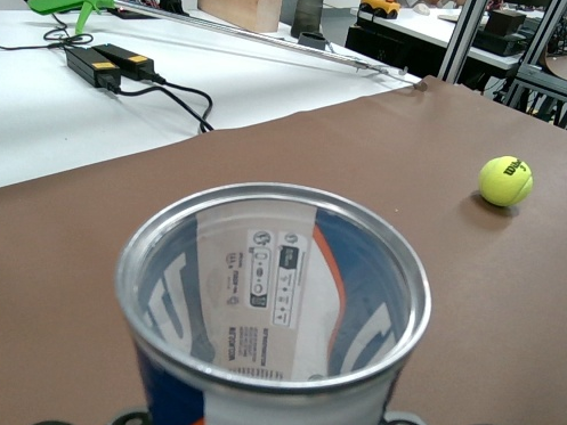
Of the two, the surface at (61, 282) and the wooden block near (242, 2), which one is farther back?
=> the wooden block near (242, 2)
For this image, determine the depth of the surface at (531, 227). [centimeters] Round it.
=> ~58 centimeters
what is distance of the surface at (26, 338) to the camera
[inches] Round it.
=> ~12 inches
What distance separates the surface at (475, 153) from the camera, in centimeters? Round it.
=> ~76 centimeters
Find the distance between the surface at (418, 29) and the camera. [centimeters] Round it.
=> ~179 centimeters
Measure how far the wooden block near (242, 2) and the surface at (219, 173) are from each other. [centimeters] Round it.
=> ~84 centimeters
